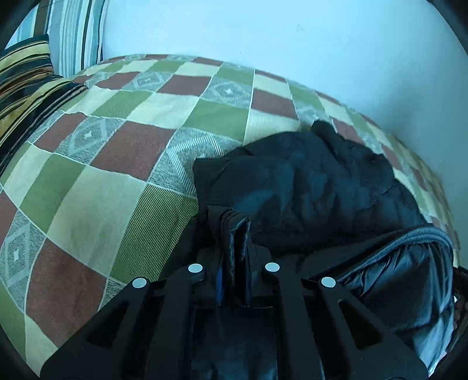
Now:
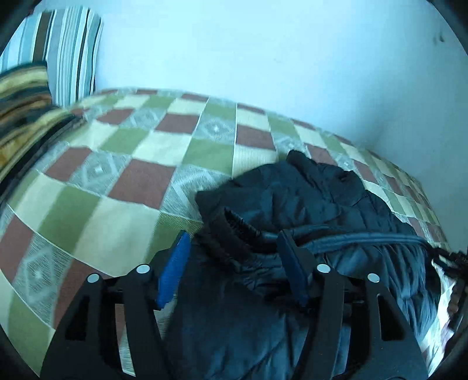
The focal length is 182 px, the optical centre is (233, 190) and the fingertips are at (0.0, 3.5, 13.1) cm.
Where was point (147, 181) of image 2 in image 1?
[138, 147]
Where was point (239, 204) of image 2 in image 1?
[247, 178]
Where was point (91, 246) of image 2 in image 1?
[67, 223]
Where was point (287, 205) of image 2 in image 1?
[313, 183]
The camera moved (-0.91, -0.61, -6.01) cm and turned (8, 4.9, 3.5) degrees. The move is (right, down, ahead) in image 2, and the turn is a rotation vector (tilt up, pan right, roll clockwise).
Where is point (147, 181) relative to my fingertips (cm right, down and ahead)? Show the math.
Same point in image 1: (138, 147)
Lens distortion: too large to triangulate
Depth ~ 26.7 cm
Right of the camera ~ -13.8 cm
Down from the camera ~ -1.4 cm
From the fingertips = (right, down, depth) - fingertips = (-13.8, -1.4, 26.7) - (0.0, 3.5, 13.1) = (-13.8, -4.9, 13.6) cm
Would the fingertips close on that exact spot? no
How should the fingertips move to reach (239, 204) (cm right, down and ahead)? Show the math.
Same point in image 1: (247, 178)
Lens distortion: small
Corrected for the turn = (247, 178) rotated by (-8, -4.9, -3.5) degrees = (231, 203)
Shift in x = 231 - 239 = -8 px, too small to triangulate
Depth ~ 23.7 cm
Right of the camera = (x - centre x) * depth / focal length = (239 - 233) * 23.7 / 182 = 0.8 cm
Down from the camera = (y - centre y) * depth / focal length = (204 - 190) * 23.7 / 182 = 1.8 cm
From the fingertips = (right, down, depth) - fingertips = (0.8, 1.8, 23.7) - (0.0, 3.5, 13.1) = (0.8, -1.7, 10.6) cm
Would the fingertips close on that exact spot? no
